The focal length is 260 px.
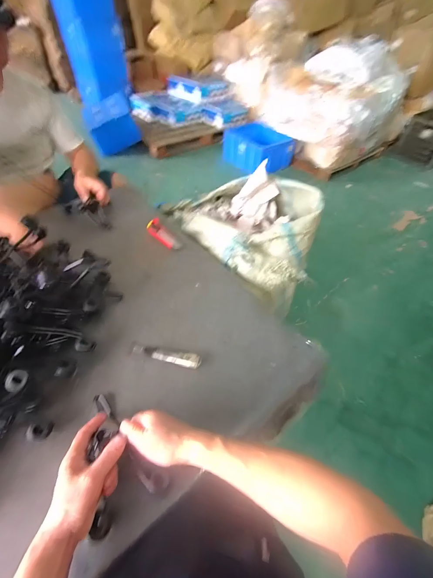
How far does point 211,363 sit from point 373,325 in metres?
1.33

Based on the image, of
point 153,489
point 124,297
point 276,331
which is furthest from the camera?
point 124,297

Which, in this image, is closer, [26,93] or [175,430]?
[175,430]

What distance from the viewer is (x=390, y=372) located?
4.469 ft

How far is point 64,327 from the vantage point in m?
0.55

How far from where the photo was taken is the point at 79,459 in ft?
1.24

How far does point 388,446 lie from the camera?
3.690 ft

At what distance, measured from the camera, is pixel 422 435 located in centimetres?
115.8

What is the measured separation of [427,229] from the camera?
2.06m

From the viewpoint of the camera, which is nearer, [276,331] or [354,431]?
[276,331]

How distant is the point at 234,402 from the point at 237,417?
2.8 cm

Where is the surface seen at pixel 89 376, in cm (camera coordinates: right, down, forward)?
(-25.2, 17.5, 52.4)

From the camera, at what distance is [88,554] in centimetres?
35.4

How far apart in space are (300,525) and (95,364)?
43.0cm

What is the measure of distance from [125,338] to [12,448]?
25.0cm

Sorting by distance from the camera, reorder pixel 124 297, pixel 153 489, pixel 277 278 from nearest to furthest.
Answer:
pixel 153 489, pixel 124 297, pixel 277 278

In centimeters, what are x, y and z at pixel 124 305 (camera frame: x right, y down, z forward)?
(-22.6, 4.0, 64.5)

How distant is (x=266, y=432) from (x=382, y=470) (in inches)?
37.48

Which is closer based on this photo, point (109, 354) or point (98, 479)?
point (98, 479)

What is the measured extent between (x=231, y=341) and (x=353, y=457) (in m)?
0.89

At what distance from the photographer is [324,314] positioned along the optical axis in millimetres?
1586

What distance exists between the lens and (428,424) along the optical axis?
3.869 feet

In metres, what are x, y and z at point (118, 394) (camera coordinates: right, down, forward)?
(-0.186, 0.201, 0.502)
